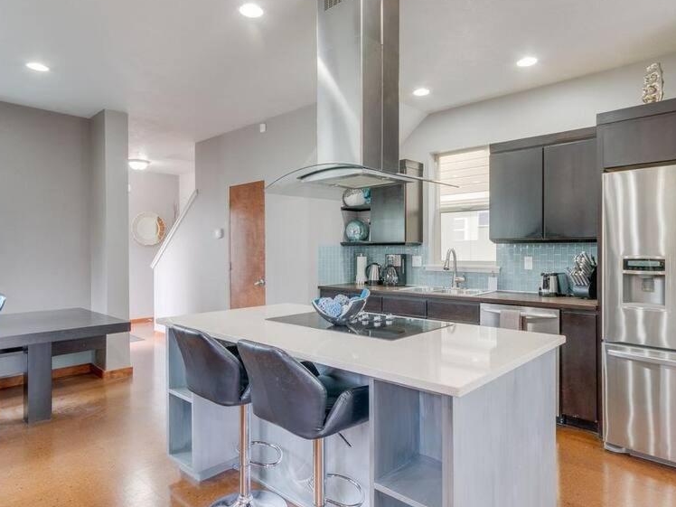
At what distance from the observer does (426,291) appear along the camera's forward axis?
4.12 meters

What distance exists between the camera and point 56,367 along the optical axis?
4.81 metres

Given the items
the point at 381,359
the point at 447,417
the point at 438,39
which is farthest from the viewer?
the point at 438,39

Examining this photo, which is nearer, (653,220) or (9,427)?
(653,220)

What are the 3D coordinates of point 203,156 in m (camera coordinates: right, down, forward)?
(-1.79, -1.29, 6.11)

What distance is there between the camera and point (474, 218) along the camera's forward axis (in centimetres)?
450

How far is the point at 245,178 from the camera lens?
213 inches

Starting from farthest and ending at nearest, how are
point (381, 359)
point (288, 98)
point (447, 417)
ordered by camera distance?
1. point (288, 98)
2. point (381, 359)
3. point (447, 417)

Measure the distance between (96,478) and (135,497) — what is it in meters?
0.38

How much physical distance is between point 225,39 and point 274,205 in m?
2.13

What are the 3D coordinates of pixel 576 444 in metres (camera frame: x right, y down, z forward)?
(1.62, 1.29, 3.06)

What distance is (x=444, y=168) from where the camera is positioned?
4765 millimetres

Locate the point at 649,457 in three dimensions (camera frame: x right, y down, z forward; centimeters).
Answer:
(193, 127, 279)

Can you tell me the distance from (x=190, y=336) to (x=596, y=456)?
262 centimetres

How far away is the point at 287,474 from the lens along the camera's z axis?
2.42 meters

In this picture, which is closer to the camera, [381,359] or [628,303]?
[381,359]

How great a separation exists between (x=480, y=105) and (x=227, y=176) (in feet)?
10.2

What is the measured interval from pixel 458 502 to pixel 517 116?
3.64 meters

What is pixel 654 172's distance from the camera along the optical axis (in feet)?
9.04

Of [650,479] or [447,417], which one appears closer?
[447,417]

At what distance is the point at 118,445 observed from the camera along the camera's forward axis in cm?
310

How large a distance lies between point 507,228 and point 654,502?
7.22 ft

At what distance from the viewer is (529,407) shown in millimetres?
1844
